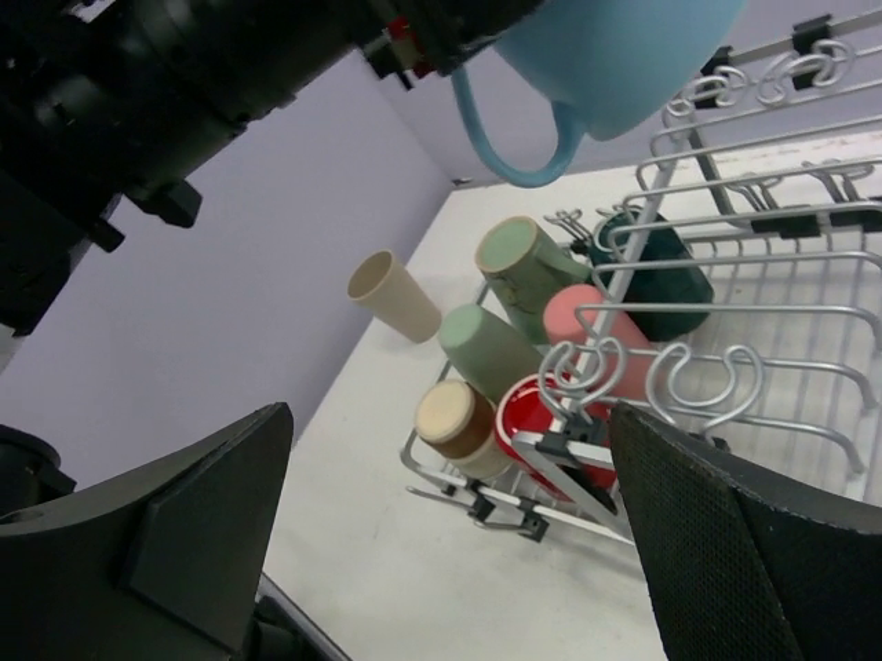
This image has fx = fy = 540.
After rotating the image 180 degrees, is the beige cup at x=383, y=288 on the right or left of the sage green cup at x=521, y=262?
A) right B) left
A) right

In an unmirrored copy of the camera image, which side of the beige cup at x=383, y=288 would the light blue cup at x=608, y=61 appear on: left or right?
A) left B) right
B) right

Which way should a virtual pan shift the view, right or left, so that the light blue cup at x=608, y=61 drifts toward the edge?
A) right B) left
B) left

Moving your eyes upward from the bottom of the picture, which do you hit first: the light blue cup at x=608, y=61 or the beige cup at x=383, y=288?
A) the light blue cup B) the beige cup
B) the beige cup

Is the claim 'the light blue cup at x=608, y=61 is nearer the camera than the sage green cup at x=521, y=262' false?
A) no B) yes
A) no

